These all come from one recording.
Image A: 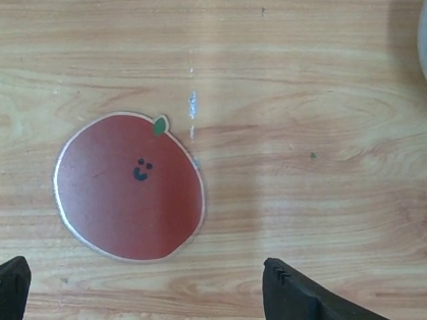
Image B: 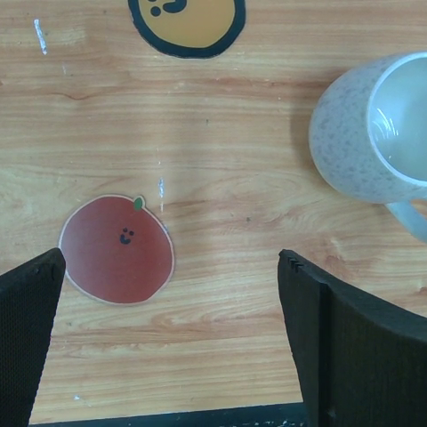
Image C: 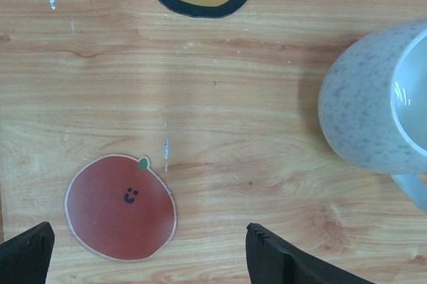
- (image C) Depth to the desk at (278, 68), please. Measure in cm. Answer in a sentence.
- The depth of the desk at (278, 68) is 26.6 cm.
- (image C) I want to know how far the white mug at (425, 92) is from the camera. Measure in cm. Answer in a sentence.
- From the lens, the white mug at (425, 92) is about 24.8 cm away.
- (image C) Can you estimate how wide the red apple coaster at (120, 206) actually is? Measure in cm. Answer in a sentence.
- To grasp the red apple coaster at (120, 206), the gripper must open about 8.1 cm.
